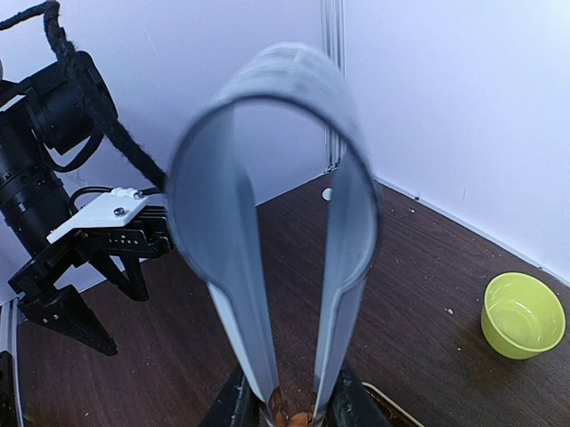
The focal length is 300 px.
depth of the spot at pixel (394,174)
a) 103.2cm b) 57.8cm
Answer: b) 57.8cm
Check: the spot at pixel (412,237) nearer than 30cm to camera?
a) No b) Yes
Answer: a) No
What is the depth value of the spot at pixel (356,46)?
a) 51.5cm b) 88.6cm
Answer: a) 51.5cm
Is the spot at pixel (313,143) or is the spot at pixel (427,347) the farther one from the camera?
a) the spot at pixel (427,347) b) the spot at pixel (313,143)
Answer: b) the spot at pixel (313,143)
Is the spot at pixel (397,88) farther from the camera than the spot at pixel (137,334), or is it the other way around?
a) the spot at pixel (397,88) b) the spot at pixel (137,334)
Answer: a) the spot at pixel (397,88)
